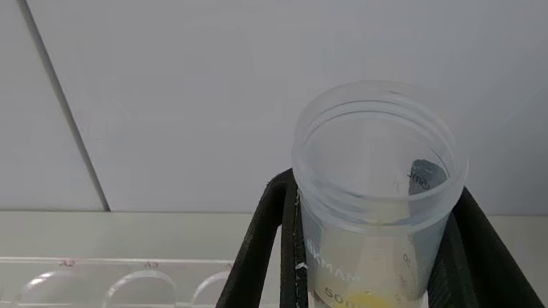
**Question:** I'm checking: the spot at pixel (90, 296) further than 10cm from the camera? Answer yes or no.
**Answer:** yes

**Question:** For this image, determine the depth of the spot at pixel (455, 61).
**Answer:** 25.3cm

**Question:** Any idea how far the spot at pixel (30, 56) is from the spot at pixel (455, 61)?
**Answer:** 23.0cm

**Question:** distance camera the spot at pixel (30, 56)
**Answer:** 27.0cm

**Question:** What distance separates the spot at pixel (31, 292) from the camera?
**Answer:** 28.8cm

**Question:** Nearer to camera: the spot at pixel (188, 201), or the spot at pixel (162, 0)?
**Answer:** the spot at pixel (162, 0)

